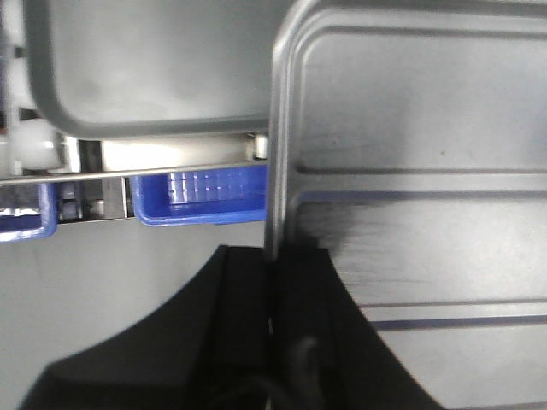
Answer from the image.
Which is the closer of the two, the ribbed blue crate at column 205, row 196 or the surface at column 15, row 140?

the surface at column 15, row 140

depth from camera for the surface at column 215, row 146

30.4 centimeters

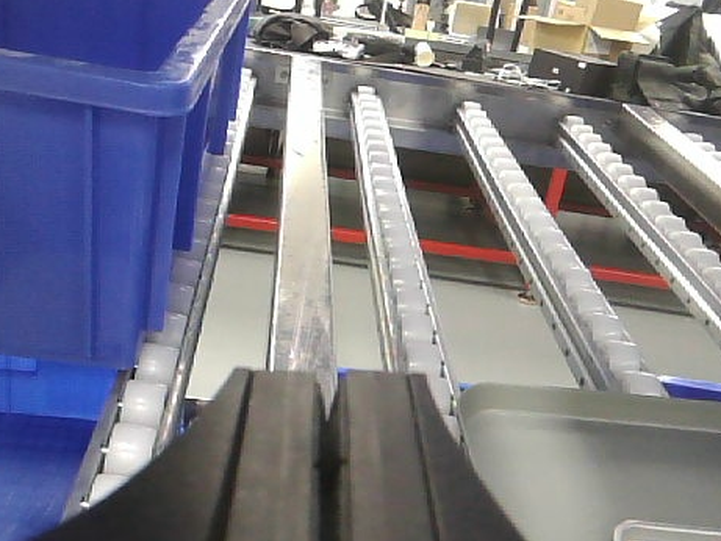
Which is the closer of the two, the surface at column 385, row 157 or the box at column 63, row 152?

the box at column 63, row 152

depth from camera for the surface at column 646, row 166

110.6 centimeters

